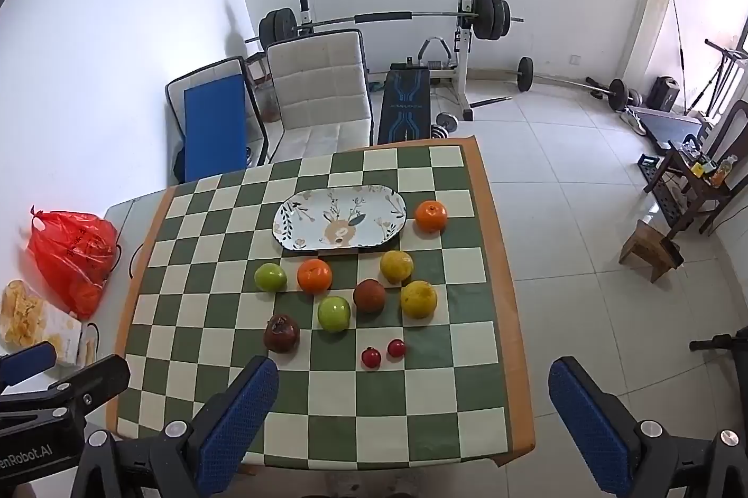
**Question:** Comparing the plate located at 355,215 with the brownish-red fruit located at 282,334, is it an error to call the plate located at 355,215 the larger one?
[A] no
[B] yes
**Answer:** [A] no

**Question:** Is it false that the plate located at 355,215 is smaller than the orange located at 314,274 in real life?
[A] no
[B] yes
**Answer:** [B] yes

